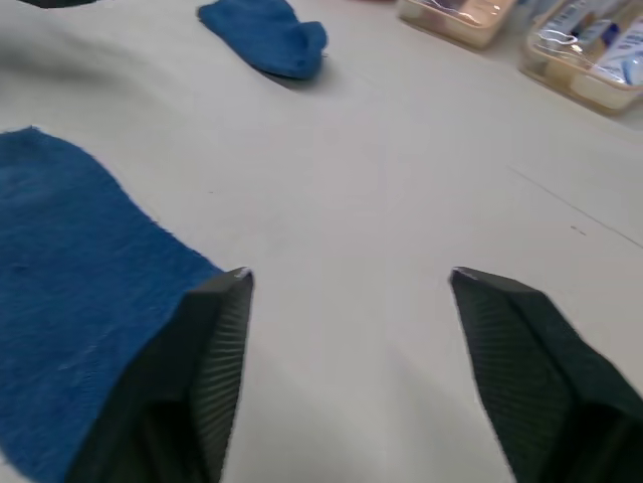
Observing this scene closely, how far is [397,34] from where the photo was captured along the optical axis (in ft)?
1.423

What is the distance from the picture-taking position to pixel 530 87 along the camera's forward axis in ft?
1.349

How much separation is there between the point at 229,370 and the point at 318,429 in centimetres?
5.4

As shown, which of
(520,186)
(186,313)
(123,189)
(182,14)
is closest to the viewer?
(186,313)

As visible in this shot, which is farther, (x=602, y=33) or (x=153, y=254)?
(x=602, y=33)

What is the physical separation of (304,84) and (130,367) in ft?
0.949

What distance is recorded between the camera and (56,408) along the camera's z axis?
123 millimetres

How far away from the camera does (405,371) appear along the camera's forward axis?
0.442ft

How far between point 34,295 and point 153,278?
0.136 ft

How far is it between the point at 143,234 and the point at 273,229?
0.061m

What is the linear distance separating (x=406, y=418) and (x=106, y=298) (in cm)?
11.6

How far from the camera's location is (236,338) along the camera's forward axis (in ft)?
0.275

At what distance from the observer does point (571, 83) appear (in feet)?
1.322

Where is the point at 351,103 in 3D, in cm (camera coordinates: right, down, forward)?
(2.3, -10.6, 30.5)

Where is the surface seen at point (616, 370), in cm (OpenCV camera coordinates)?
(4.6, 2.0, 6.0)

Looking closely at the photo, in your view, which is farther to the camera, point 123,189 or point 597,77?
point 597,77

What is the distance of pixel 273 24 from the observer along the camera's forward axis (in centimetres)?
33.8

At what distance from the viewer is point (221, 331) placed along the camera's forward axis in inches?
2.84

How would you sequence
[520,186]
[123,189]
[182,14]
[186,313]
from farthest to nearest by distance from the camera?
1. [182,14]
2. [520,186]
3. [123,189]
4. [186,313]

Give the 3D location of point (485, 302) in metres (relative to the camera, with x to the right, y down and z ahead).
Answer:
(0.035, 0.013, 0.084)

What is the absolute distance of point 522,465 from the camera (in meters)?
0.069

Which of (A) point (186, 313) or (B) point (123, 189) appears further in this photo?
(B) point (123, 189)

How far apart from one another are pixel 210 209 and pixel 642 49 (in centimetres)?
45.2
